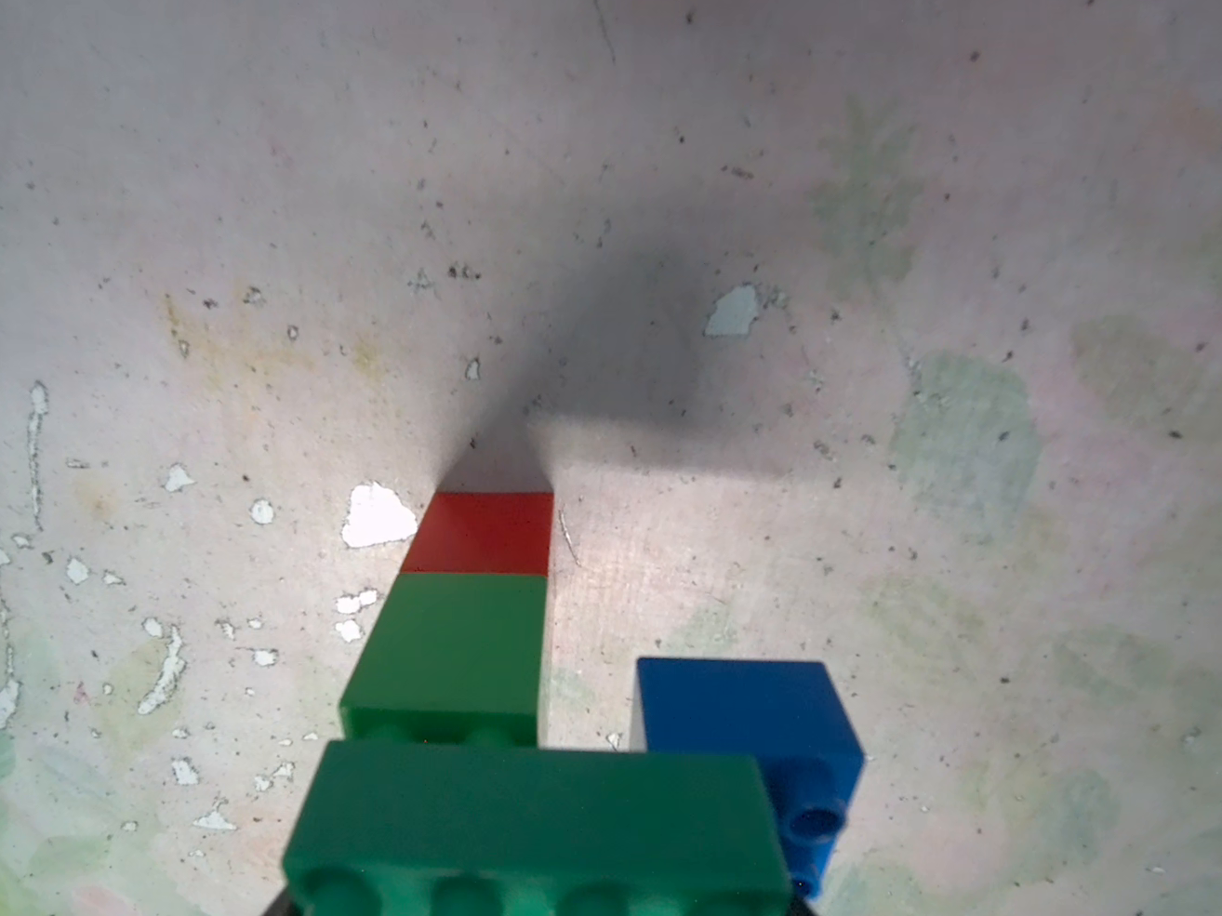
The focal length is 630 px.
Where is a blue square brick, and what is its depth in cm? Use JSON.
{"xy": [756, 707], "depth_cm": 9.4}
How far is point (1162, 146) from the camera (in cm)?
12.2
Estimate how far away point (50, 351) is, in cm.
15.6
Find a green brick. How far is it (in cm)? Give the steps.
Pixel: (489, 874)
Opposite edges: (288, 882), (788, 901)
Size in the image = sqrt((788 - 288)**2 + (901 - 882)**2) = 500 px
Actual size ~ 5.6 cm
Distance = focal length * actual size / size in the image = 630 * 5.6 / 500 = 7.1 cm
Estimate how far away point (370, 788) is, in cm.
7.9
